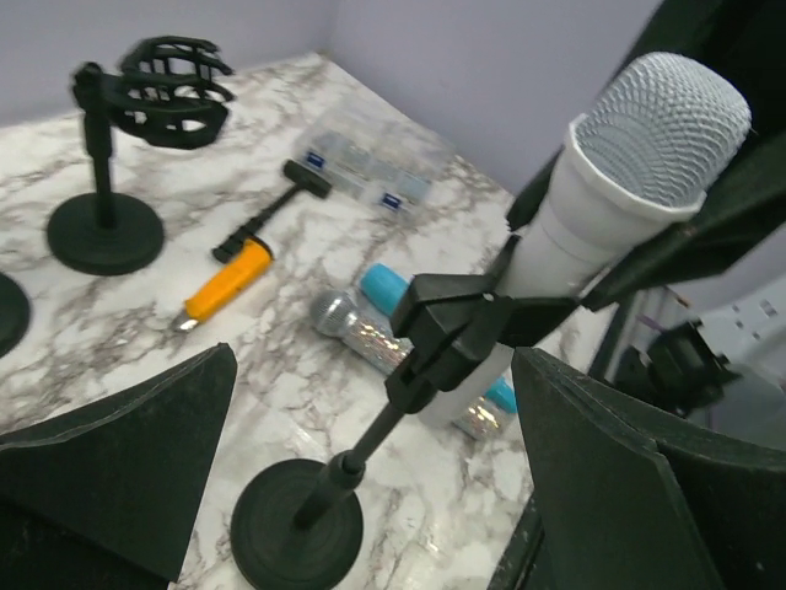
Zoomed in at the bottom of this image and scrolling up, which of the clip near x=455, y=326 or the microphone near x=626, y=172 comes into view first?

the clip

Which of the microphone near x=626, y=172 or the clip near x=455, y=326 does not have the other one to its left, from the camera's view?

the clip

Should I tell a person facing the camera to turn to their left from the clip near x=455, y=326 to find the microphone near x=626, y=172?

yes

